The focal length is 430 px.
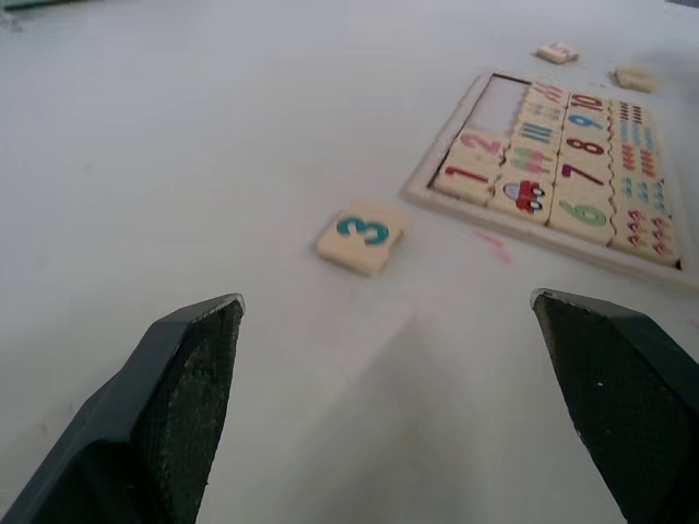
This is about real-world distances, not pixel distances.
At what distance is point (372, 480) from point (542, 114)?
0.826ft

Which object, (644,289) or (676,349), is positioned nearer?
(676,349)

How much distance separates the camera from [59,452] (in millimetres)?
53

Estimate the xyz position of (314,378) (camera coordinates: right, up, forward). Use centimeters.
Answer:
(-1.1, -3.4, 12.6)

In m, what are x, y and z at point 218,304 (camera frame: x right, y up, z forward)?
(-0.027, -0.009, 0.090)

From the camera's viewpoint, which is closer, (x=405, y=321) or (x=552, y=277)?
(x=405, y=321)

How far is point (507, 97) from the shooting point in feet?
0.969

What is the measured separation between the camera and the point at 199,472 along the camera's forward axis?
0.072m

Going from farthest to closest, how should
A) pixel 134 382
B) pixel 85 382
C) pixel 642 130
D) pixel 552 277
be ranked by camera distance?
pixel 642 130, pixel 552 277, pixel 85 382, pixel 134 382

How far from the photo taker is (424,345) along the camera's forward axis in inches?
5.45

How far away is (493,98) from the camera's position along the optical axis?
292 mm

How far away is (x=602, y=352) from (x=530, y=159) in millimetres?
174

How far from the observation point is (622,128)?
0.271 m

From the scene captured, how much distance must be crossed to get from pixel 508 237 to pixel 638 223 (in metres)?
0.065

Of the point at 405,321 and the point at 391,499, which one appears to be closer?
the point at 391,499

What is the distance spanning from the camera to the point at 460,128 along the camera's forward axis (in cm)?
25.3

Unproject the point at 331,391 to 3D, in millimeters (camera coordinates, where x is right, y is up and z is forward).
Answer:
(-5, -37, 124)

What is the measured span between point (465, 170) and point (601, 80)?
0.231m

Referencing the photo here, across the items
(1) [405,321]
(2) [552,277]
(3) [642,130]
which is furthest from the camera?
(3) [642,130]

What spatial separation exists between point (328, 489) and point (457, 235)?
114mm

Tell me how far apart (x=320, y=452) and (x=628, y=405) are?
0.236ft

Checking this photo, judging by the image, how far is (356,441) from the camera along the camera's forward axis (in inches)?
4.47

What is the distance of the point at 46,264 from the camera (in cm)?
14.5
